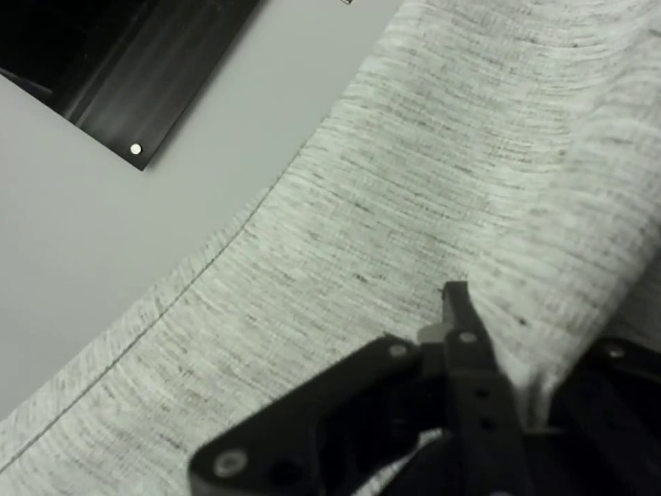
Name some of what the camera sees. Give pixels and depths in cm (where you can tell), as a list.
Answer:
- light grey curtain (343, 234)
- pale wall (75, 248): 119.9 cm
- black panel (109, 62): 122.3 cm

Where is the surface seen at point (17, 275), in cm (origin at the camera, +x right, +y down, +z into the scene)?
(-68.8, 6.0, 118.2)

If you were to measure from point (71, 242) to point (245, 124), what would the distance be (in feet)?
1.560

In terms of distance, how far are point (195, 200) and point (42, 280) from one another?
37.6 cm

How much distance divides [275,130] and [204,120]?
0.537 feet

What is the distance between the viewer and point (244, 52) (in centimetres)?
120.2

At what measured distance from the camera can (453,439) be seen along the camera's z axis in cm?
8.6

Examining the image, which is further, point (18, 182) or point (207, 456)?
point (18, 182)

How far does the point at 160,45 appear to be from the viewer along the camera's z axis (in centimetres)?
121.5

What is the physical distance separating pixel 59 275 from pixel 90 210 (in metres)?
0.161

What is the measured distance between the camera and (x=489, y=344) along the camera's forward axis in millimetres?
120

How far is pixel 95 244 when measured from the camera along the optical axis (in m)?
1.204

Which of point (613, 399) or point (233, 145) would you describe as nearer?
point (613, 399)

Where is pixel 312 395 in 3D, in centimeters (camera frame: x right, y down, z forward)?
(-0.3, 3.0, 10.4)

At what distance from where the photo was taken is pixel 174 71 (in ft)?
3.987

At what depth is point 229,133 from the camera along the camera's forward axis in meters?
1.218

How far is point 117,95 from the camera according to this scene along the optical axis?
4.014 ft

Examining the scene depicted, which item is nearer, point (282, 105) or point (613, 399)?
point (613, 399)
